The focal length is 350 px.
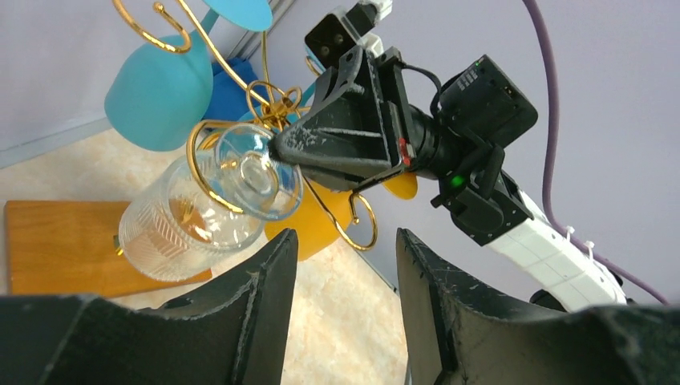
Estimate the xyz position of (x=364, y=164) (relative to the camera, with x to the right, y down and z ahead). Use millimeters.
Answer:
(12, -18, 228)

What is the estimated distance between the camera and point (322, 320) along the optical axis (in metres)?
0.633

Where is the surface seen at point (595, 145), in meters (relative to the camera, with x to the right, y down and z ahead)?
(0.469, -0.088, 0.643)

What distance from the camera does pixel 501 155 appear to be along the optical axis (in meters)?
0.305

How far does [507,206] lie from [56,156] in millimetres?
548

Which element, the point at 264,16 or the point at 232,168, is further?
the point at 264,16

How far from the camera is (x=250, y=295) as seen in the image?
0.080 m

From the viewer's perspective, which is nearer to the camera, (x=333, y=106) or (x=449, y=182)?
(x=333, y=106)

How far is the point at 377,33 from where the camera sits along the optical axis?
2.194 feet

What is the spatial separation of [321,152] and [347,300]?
554mm

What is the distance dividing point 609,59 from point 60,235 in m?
0.842

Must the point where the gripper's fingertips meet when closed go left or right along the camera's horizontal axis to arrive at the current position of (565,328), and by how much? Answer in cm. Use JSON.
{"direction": "right", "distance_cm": 2.5}

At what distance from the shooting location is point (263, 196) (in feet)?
0.604

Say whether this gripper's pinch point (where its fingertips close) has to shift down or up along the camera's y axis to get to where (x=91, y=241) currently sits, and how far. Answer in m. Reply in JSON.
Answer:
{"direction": "down", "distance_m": 0.038}

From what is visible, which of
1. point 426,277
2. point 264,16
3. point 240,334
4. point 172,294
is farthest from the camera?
point 172,294

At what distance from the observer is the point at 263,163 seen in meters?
0.191

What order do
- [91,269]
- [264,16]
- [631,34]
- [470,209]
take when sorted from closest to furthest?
[264,16]
[470,209]
[91,269]
[631,34]

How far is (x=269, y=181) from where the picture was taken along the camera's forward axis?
191mm

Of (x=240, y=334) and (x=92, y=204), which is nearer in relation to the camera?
(x=240, y=334)

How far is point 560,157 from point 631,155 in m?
0.116

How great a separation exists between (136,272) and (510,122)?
45.1 cm

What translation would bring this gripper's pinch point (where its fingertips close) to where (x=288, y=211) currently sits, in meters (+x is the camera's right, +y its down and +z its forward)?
(-0.032, -0.009, 0.043)

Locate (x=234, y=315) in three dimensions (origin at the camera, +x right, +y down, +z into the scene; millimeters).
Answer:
(-22, 24, 67)

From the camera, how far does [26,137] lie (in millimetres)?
438

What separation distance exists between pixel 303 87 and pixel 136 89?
51.3 centimetres

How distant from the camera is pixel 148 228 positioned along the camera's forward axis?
0.201 m

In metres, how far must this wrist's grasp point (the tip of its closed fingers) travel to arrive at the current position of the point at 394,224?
0.722
